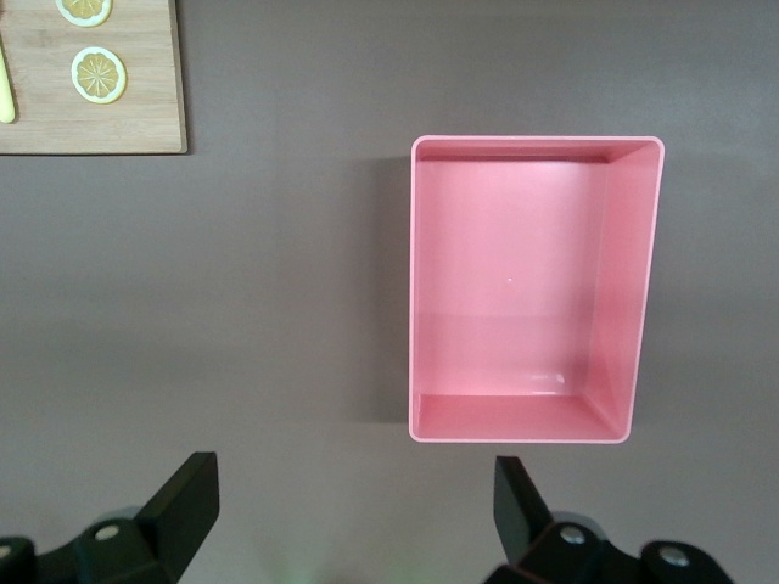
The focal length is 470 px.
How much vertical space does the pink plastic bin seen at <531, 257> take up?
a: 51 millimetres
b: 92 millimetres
b
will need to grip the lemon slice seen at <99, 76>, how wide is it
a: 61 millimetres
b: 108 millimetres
a
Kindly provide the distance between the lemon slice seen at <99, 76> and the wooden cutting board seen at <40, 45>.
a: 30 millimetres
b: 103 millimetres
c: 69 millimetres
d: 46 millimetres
c
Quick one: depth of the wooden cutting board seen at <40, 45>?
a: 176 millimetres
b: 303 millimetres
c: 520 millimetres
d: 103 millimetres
c
